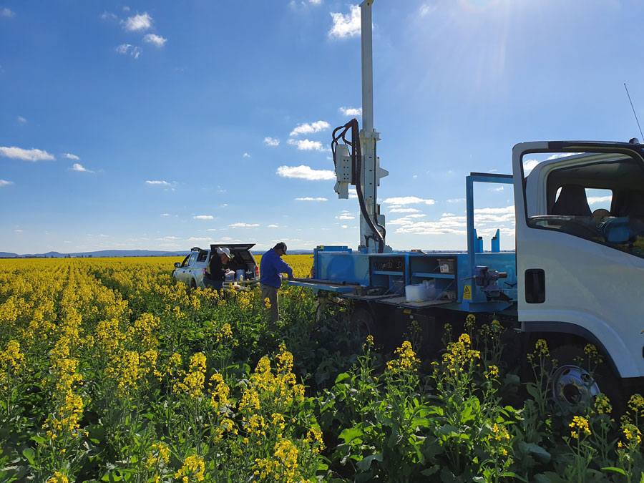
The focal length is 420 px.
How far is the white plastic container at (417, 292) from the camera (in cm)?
580.5
